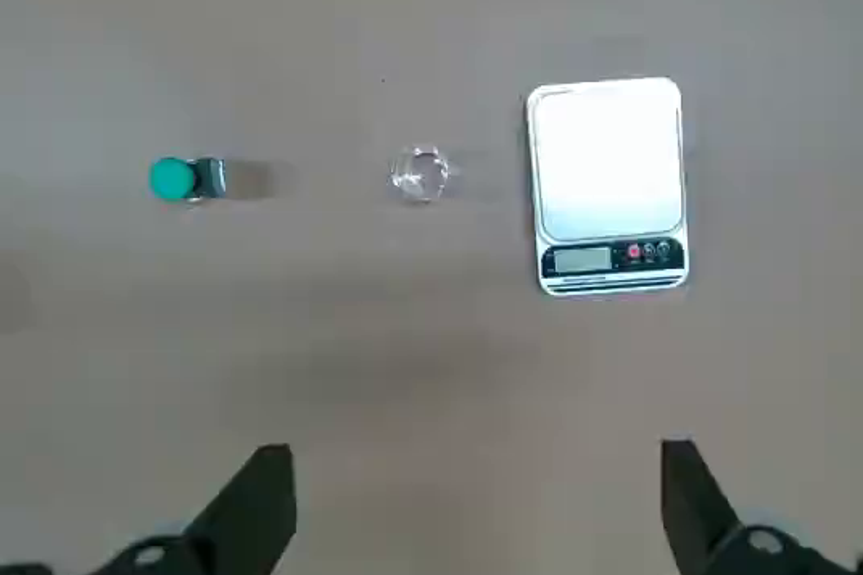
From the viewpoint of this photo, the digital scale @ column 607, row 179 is 58.8 cm away.
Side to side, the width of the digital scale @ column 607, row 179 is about 14.7 cm.
